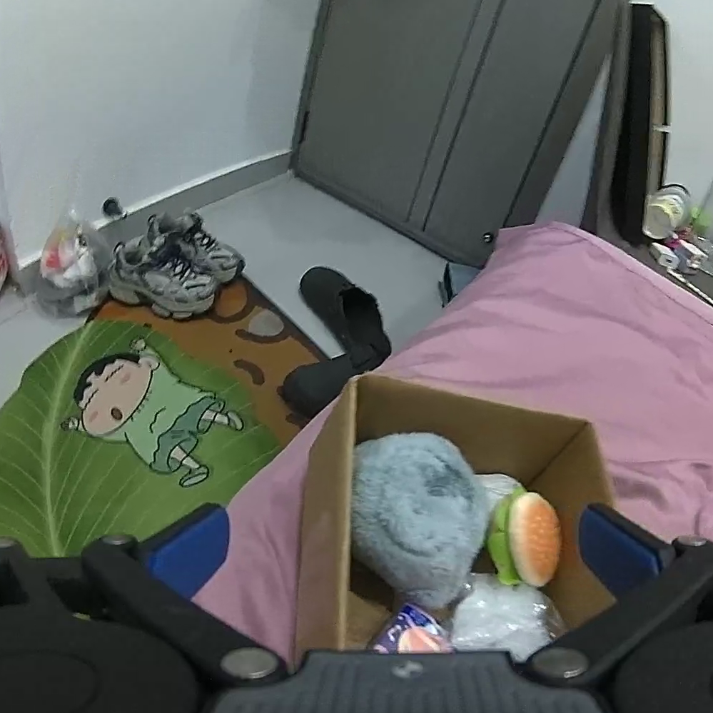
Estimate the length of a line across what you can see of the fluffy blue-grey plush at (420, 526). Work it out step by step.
Actual span ≈ 9.7 cm
Endpoints: (420, 433), (420, 604)
Span in pixels = 604 − 433 = 171 px
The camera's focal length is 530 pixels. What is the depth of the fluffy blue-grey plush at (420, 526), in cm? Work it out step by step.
Distance from the camera = focal length × actual span / span in pixels = 530 × 9.7 / 171 = 30.1 cm
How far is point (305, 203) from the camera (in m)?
1.49
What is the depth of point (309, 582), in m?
0.26
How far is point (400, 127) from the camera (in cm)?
133.8
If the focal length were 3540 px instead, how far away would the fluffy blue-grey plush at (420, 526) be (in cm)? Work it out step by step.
Distance from the camera = focal length × actual span / span in pixels = 3540 × 9.7 / 171 = 200.8 cm
